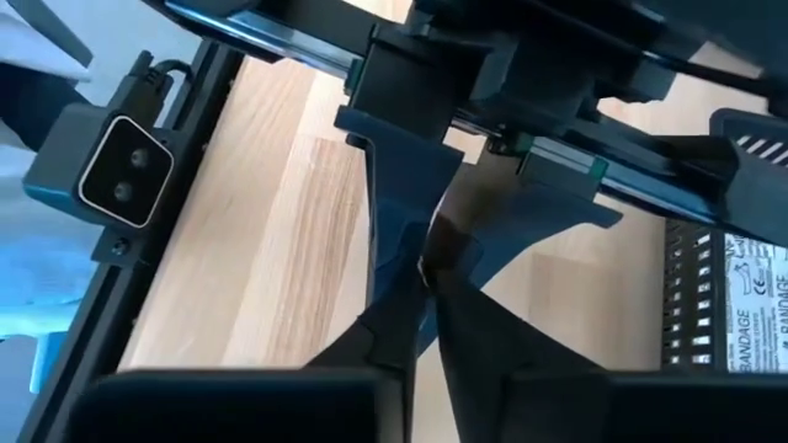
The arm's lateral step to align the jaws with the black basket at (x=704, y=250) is 4.5in right.
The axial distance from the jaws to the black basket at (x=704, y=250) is 1.8in.
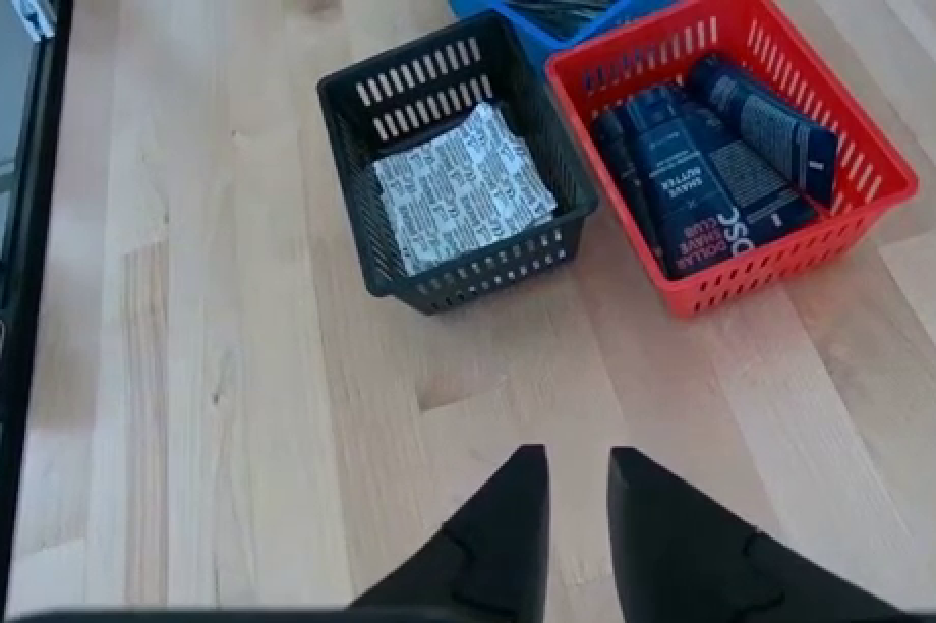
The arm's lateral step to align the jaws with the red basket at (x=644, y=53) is 2.1in right.
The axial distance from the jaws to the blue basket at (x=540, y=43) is 11.3in.
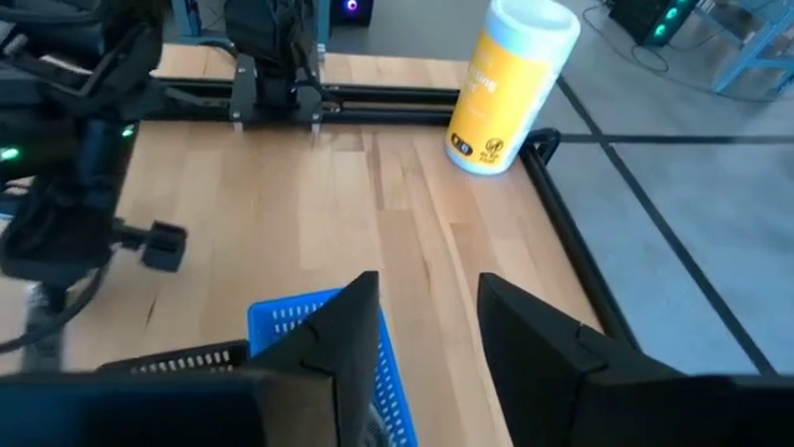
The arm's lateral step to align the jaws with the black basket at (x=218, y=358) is 6.3in left.
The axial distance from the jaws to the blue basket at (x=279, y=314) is 8.4in.
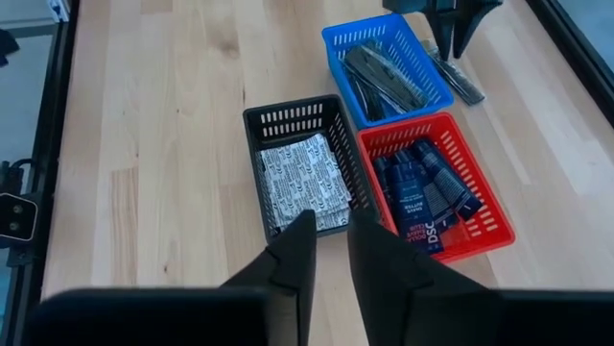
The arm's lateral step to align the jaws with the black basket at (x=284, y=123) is 1.4in left.
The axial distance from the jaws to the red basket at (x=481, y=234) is 7.4in.
